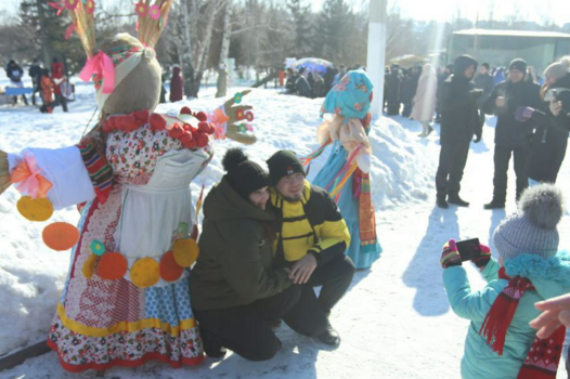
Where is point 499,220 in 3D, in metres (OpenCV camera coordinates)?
(2.41, 0.35, 5.27)

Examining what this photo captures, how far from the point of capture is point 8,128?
8.20 meters

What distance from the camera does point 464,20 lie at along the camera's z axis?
65077 millimetres

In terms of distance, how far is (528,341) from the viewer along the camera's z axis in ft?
5.78

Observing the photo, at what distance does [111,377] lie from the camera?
2648 mm

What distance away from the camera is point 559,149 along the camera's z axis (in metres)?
5.09

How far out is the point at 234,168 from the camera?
2.64 meters

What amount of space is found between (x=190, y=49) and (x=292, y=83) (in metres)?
3.98

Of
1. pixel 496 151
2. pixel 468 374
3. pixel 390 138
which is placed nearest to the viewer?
pixel 468 374

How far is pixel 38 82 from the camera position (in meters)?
14.8

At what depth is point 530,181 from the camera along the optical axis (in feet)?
23.4

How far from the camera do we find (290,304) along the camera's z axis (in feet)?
9.39

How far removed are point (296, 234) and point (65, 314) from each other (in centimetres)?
136

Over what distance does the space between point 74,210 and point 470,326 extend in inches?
125

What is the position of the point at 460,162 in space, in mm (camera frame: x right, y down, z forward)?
(2143, -319, 5794)

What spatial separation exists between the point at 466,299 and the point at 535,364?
0.34 meters

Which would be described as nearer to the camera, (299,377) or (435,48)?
(299,377)

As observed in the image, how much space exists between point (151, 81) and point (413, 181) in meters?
4.53

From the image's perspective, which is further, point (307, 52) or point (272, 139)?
point (307, 52)

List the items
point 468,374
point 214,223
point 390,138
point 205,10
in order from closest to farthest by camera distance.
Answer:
point 468,374 < point 214,223 < point 390,138 < point 205,10

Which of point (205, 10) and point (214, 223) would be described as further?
point (205, 10)

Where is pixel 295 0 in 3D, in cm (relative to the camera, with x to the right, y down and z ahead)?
(75, -1290, 3363)

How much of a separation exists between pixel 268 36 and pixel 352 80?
97.6 feet
